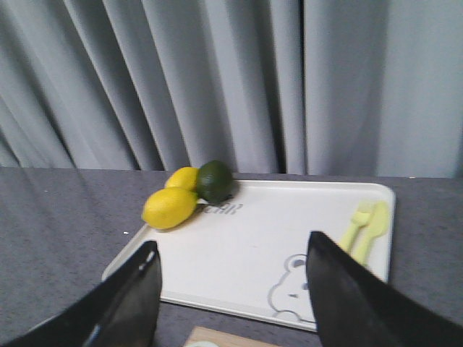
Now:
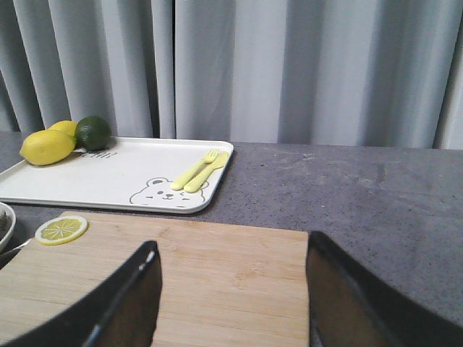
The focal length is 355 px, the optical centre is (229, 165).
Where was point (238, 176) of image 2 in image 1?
[412, 253]
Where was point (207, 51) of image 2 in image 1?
[346, 65]
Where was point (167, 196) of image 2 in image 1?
hidden
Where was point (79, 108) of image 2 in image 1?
[196, 145]
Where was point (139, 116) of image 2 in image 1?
[261, 150]
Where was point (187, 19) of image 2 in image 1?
[319, 31]
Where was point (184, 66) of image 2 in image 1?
[316, 90]
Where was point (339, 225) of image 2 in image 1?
out of view
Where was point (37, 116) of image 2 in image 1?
[155, 152]
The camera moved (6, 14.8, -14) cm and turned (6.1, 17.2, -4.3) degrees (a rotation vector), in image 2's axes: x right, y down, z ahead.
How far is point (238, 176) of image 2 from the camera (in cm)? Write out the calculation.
In image 1: (412, 253)
Lens distortion: small
Without the rotation = (412, 253) rotated by (-6.1, -17.2, 4.3) degrees = (288, 293)
Parallax in y = 293 - 176 = 117 px
Pixels from centre = 293 - 165 = 128 px
Depth = (focal length * move down - pixels from centre * move ahead) / parallax = (355 * 14.8 - 128 * (-14)) / 117 = (5254 - (-1792)) / 117 = 7046 / 117 = 60.2 cm
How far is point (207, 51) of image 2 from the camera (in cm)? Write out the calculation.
In image 1: (346, 65)
Lens distortion: small
Without the rotation = (346, 65) rotated by (-6.1, -17.2, 4.3) degrees = (239, 114)
Parallax in y = 114 - 51 = 63 px
Pixels from centre = 114 - 165 = -51 px
Depth = (focal length * move down - pixels from centre * move ahead) / parallax = (355 * 14.8 - (-51) * (-14)) / 63 = (5254 - 714) / 63 = 4540 / 63 = 72.1 cm
